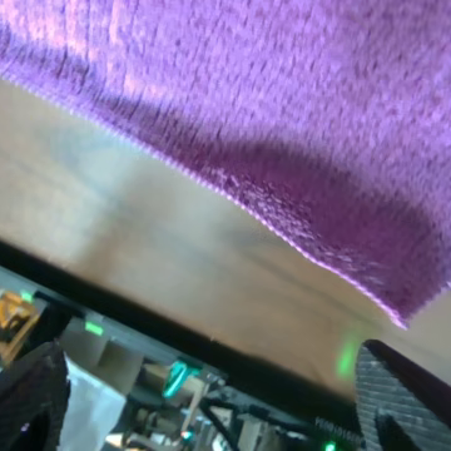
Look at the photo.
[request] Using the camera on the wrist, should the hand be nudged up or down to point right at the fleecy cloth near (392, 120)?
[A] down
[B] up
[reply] [B] up
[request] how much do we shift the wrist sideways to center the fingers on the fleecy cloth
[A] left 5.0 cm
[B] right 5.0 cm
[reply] [B] right 5.0 cm
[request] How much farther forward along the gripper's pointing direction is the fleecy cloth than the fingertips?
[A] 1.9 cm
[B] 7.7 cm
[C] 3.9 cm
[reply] [C] 3.9 cm
